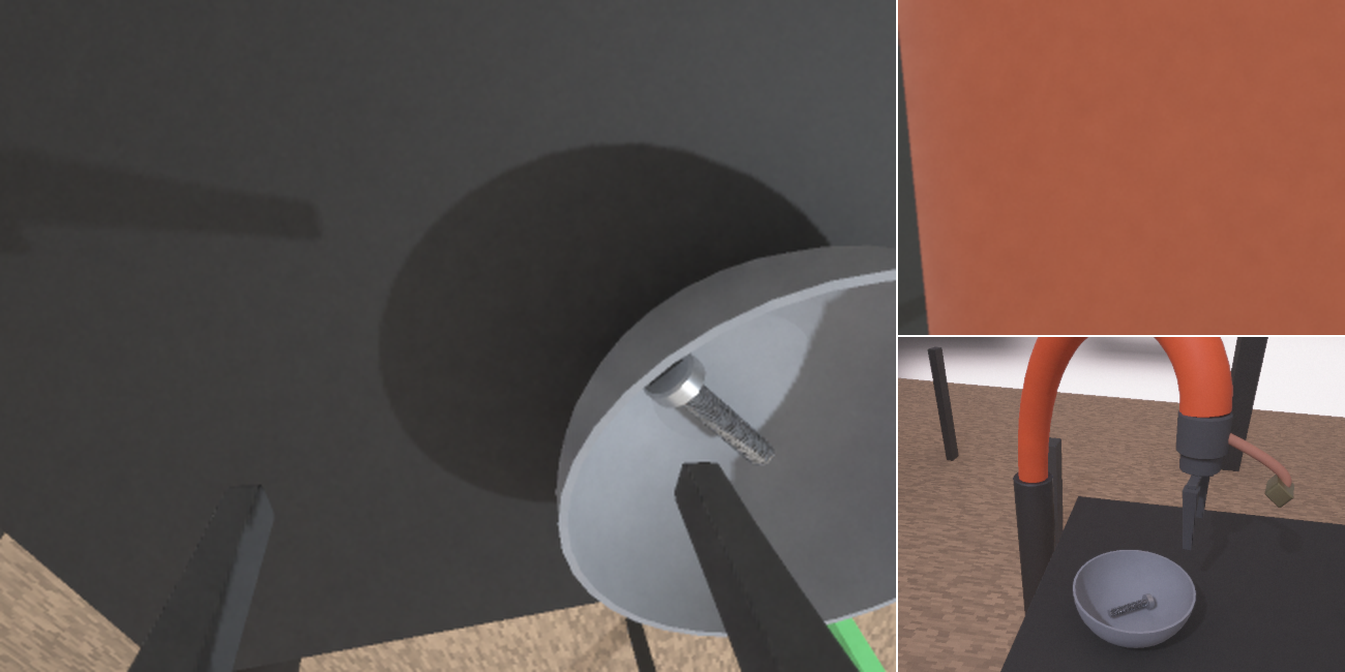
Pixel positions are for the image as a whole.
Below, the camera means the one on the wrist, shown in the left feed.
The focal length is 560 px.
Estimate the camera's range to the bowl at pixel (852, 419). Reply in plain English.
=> The camera is 9.1 inches from the bowl at pixel (852, 419).
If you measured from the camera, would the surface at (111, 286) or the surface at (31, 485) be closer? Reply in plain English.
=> The surface at (111, 286) is nearer.
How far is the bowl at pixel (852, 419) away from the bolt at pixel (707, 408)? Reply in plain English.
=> Approximately 2.8 inches.
